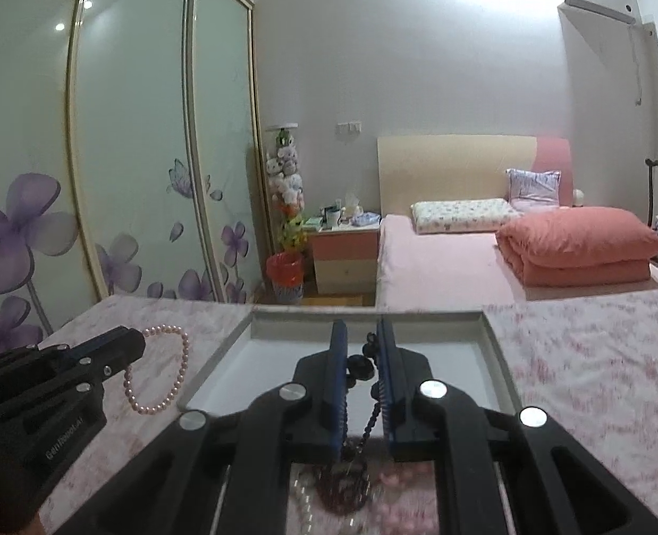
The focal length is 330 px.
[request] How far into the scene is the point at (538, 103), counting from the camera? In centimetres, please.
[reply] 181.7 cm
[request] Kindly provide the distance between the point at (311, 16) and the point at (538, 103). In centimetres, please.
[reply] 182.6 cm
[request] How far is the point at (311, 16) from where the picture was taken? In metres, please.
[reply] 1.909 m
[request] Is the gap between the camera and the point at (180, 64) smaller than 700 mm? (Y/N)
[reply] N
